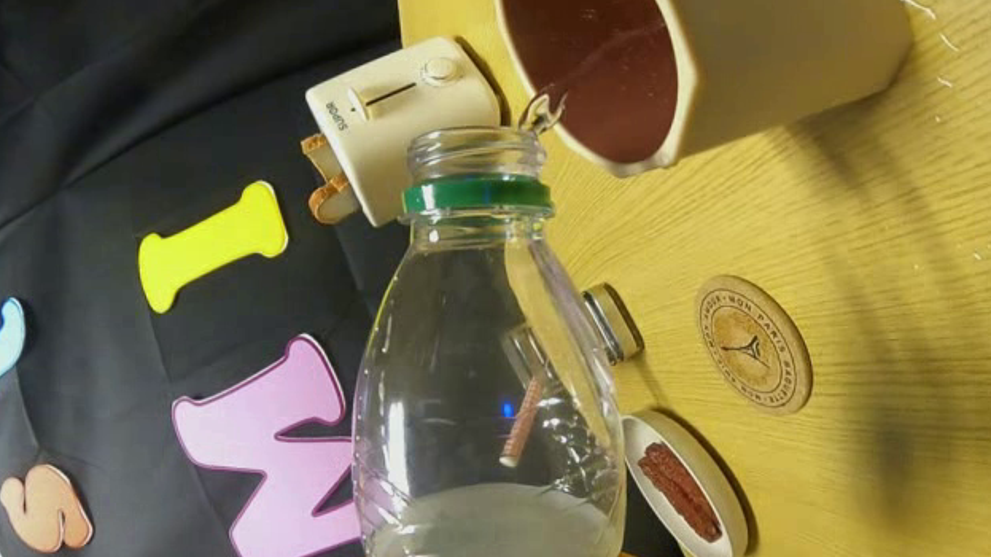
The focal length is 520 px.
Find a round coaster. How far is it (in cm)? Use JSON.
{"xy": [753, 342], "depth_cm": 29.6}
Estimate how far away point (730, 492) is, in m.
0.425
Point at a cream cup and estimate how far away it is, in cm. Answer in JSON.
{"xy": [730, 26], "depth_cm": 7.4}
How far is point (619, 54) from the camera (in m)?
0.136
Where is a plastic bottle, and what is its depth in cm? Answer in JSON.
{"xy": [492, 455], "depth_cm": 9.9}
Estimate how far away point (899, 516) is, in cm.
22.5
